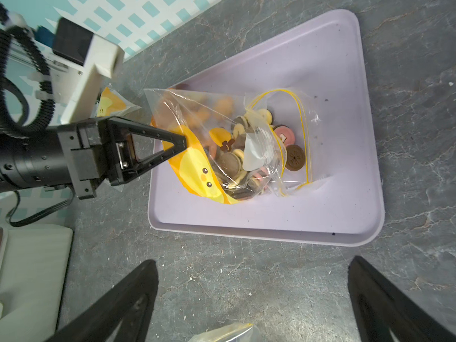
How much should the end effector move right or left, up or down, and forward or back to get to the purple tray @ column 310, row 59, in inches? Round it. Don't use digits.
three inches to the right, four inches up, nine inches forward
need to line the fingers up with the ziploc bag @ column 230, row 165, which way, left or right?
left
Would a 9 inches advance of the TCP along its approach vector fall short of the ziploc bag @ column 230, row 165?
no
